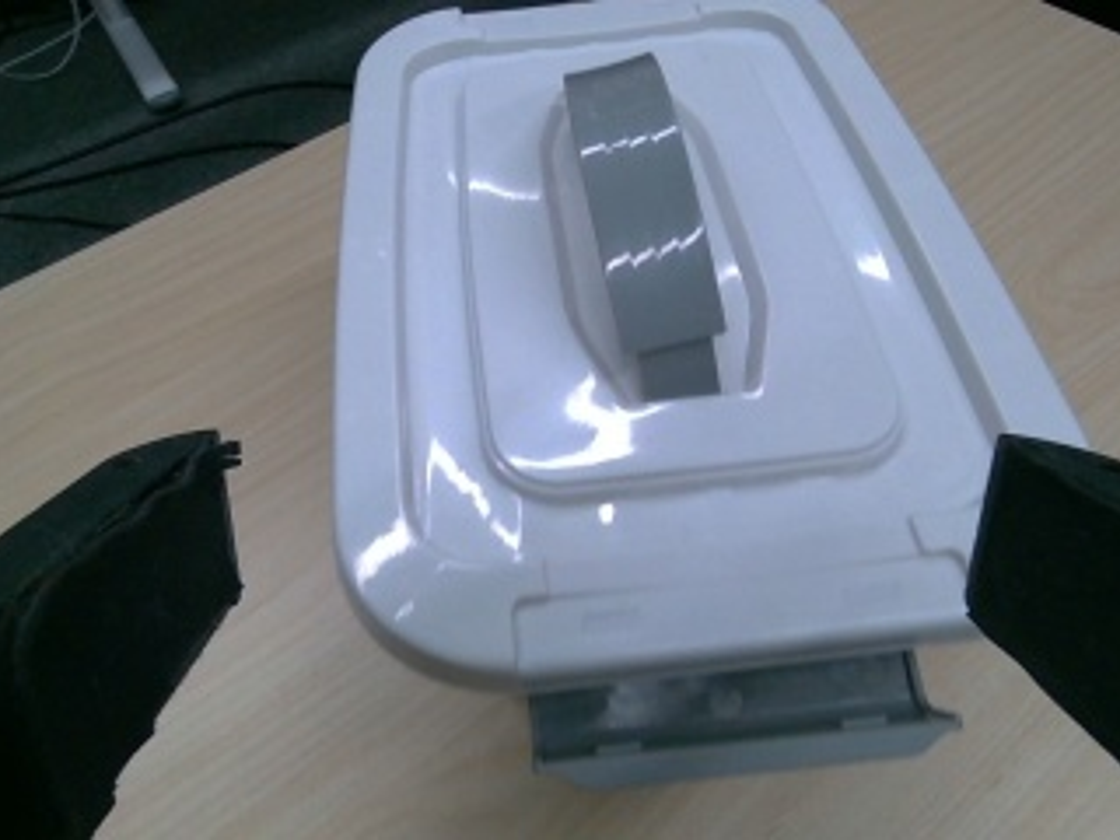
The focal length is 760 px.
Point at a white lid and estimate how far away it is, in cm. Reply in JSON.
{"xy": [589, 533], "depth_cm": 16.7}
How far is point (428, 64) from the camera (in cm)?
27.5
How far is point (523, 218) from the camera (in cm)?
22.5
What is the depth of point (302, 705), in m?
0.27
